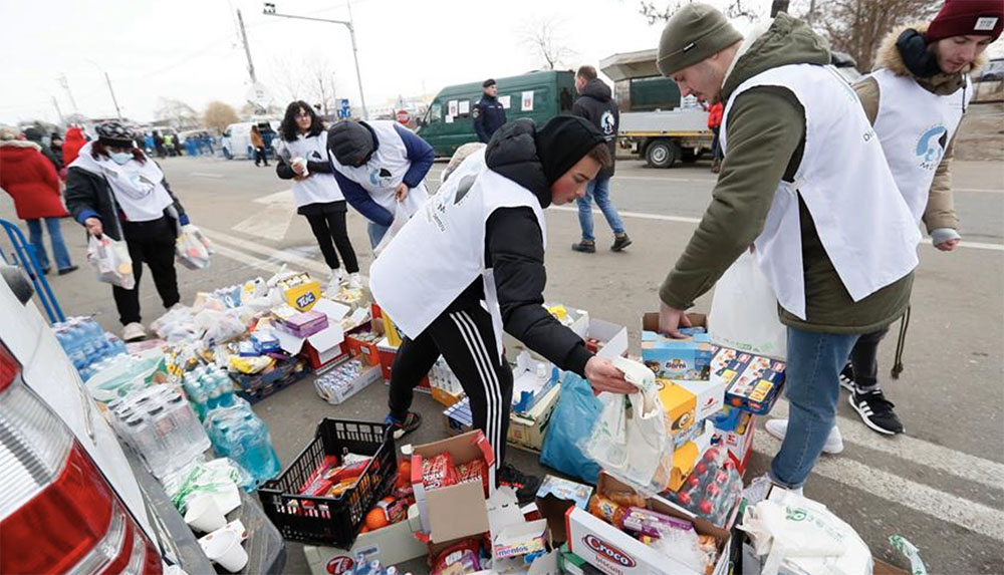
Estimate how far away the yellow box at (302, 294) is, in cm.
385.2
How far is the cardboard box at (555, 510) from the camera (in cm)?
194.6
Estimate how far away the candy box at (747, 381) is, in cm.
212.5
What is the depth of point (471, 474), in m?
1.938
